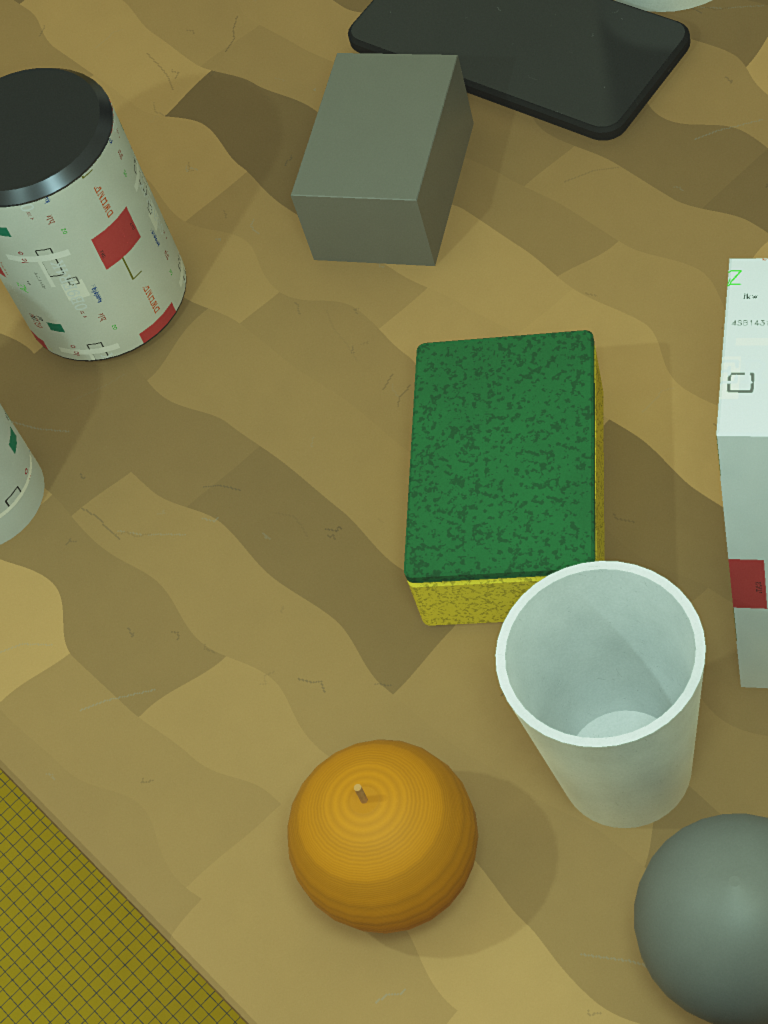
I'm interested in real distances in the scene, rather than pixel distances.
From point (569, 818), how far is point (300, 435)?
0.206m

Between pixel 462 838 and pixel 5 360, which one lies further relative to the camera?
pixel 5 360

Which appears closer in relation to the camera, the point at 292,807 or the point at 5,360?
the point at 292,807

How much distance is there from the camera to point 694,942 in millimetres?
568

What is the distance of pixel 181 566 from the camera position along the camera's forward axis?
2.469 ft

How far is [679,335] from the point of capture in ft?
2.505

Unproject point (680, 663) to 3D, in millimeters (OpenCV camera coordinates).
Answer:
(99, 50, 624)

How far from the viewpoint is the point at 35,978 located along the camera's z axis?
1.343 meters

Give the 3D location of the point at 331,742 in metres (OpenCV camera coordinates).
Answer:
(-0.020, 0.086, 0.697)

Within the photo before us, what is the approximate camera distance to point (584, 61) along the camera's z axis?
845 millimetres

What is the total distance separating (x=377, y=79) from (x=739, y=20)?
0.562ft

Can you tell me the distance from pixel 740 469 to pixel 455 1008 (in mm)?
213

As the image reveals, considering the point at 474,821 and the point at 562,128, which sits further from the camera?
the point at 562,128

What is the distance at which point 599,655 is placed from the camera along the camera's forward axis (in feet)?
2.126

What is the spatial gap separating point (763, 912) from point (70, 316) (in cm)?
39.0

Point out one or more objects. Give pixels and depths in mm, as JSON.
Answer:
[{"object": "cup", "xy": [607, 683], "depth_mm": 661}, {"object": "block", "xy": [384, 158], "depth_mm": 790}]

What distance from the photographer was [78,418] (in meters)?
0.804

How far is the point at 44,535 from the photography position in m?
0.775
